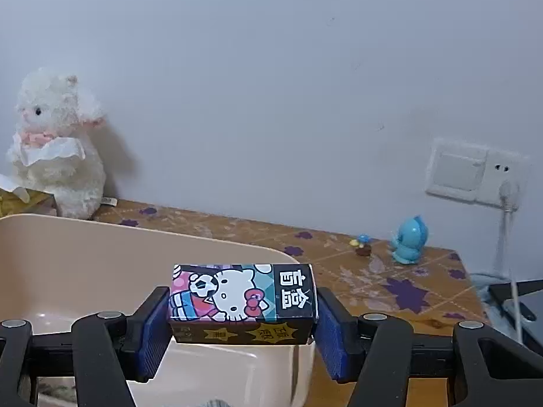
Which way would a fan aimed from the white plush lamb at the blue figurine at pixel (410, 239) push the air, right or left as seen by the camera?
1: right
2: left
1
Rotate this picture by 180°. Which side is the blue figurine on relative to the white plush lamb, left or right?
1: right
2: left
2
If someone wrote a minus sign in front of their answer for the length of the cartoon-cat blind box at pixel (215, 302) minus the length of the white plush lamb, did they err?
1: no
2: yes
1
